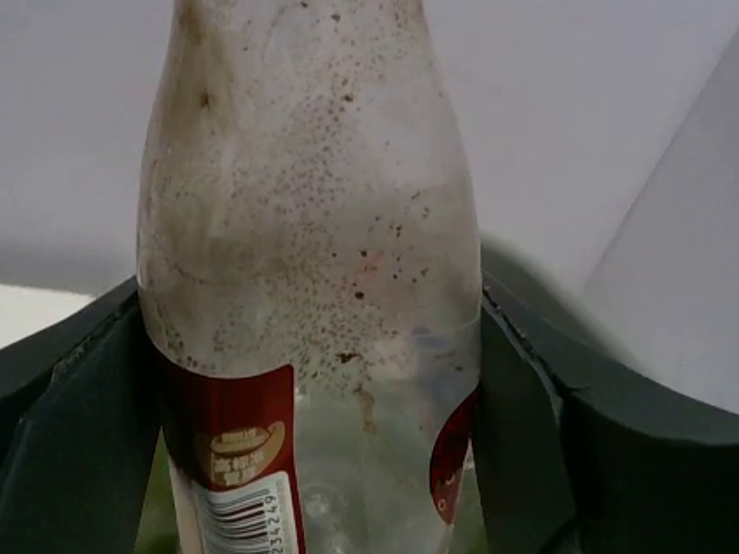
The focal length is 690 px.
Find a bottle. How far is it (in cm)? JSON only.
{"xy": [297, 215], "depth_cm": 9.6}
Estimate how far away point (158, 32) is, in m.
0.543
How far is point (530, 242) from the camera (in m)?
0.717
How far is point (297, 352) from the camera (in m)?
0.101
